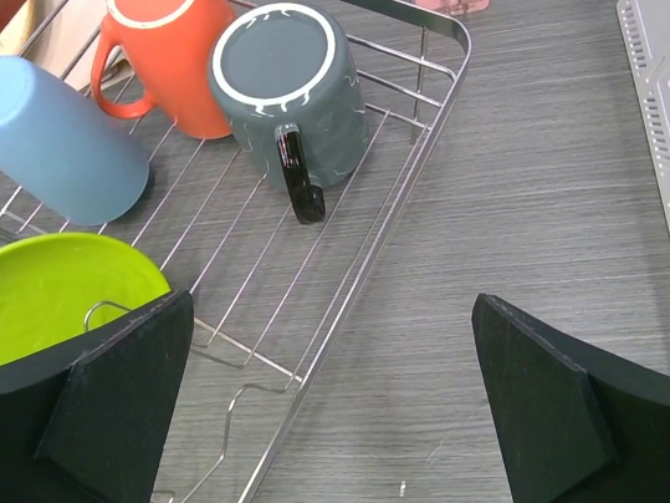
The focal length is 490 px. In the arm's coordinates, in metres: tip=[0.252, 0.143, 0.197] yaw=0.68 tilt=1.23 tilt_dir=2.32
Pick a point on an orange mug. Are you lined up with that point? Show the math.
Orange mug: at (170, 13)
Going straight down, the gripper lands at: (387, 370)
Offset right in the picture: about -0.105 m
Offset up in the picture: about 0.184 m
Picture right, in the arm's axes = (cos(yaw), sin(yaw)) = (cos(0.68), sin(0.68)) = (0.778, 0.629)
Picture up, in the arm's axes = (-sin(yaw), cos(yaw)) = (-0.629, 0.778)
Move = offset right * picture right + offset up * picture up = -0.105 * (0.778, 0.629) + 0.184 * (-0.629, 0.778) = (-0.197, 0.077) m
Target = tip + move = (0.252, 0.143) + (-0.197, 0.077) = (0.055, 0.220) m
Length of the move = sqrt((-0.197)^2 + 0.077^2) = 0.212 m
Lined up (within 0.02 m)? 0.212 >= 0.02, so no
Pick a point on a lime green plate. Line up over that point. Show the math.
Lime green plate: at (24, 298)
Going straight down, the gripper lands at: (387, 370)
Offset right in the picture: about -0.174 m
Offset up in the picture: about 0.025 m
Picture right, in the arm's axes = (cos(yaw), sin(yaw)) = (cos(0.68), sin(0.68)) = (0.778, 0.629)
Picture up, in the arm's axes = (-sin(yaw), cos(yaw)) = (-0.629, 0.778)
Move = offset right * picture right + offset up * picture up = -0.174 * (0.778, 0.629) + 0.025 * (-0.629, 0.778) = (-0.151, -0.090) m
Target = tip + move = (0.252, 0.143) + (-0.151, -0.090) = (0.101, 0.053) m
Length of the move = sqrt((-0.151)^2 + (-0.090)^2) = 0.176 m
Already lined up (within 0.02 m)? 0.176 >= 0.02, so no
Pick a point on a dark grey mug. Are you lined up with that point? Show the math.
Dark grey mug: at (281, 74)
Going straight down, the gripper lands at: (387, 370)
Offset right in the picture: about -0.043 m
Offset up in the picture: about 0.145 m
Picture right, in the arm's axes = (cos(yaw), sin(yaw)) = (cos(0.68), sin(0.68)) = (0.778, 0.629)
Picture up, in the arm's axes = (-sin(yaw), cos(yaw)) = (-0.629, 0.778)
Move = offset right * picture right + offset up * picture up = -0.043 * (0.778, 0.629) + 0.145 * (-0.629, 0.778) = (-0.125, 0.086) m
Target = tip + move = (0.252, 0.143) + (-0.125, 0.086) = (0.127, 0.229) m
Length of the move = sqrt((-0.125)^2 + 0.086^2) = 0.152 m
Lined up (within 0.02 m)? 0.152 >= 0.02, so no
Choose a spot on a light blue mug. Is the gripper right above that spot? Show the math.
Light blue mug: at (32, 125)
Going straight down, the gripper lands at: (387, 370)
Offset right in the picture: about -0.181 m
Offset up in the picture: about 0.120 m
Picture right, in the arm's axes = (cos(yaw), sin(yaw)) = (cos(0.68), sin(0.68)) = (0.778, 0.629)
Picture up, in the arm's axes = (-sin(yaw), cos(yaw)) = (-0.629, 0.778)
Move = offset right * picture right + offset up * picture up = -0.181 * (0.778, 0.629) + 0.120 * (-0.629, 0.778) = (-0.216, -0.020) m
Target = tip + move = (0.252, 0.143) + (-0.216, -0.020) = (0.036, 0.123) m
Length of the move = sqrt((-0.216)^2 + (-0.020)^2) = 0.217 m
Lined up (within 0.02 m)? 0.217 >= 0.02, so no
